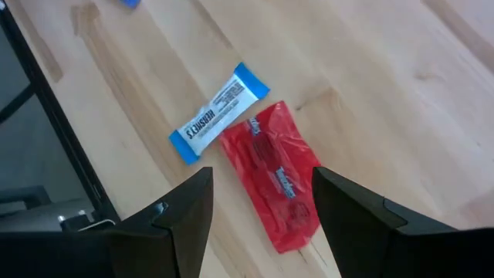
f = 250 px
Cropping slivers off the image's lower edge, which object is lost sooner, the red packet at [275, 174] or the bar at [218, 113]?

The red packet

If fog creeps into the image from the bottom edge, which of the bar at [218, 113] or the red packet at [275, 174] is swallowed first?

The red packet

